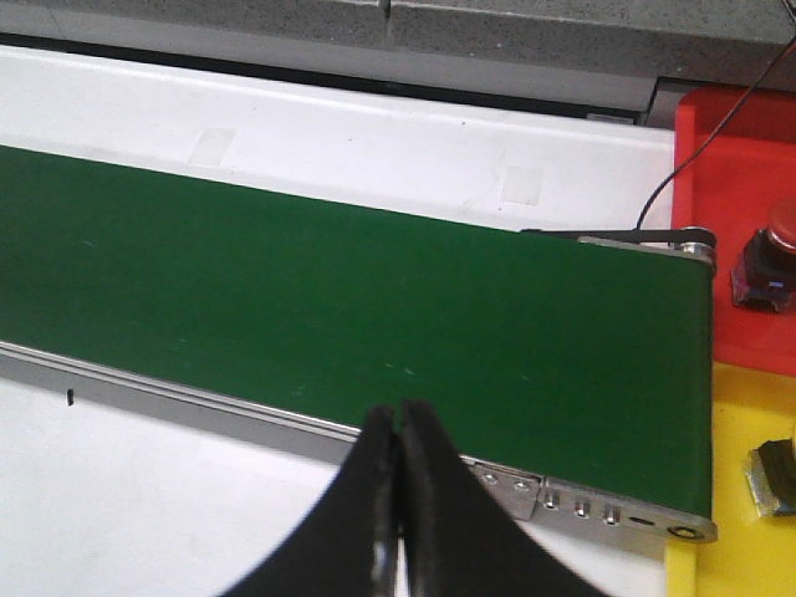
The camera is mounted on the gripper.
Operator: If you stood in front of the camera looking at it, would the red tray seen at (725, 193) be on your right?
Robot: no
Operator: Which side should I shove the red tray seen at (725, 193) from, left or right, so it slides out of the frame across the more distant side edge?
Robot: right
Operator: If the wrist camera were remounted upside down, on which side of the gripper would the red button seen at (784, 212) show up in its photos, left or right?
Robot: left
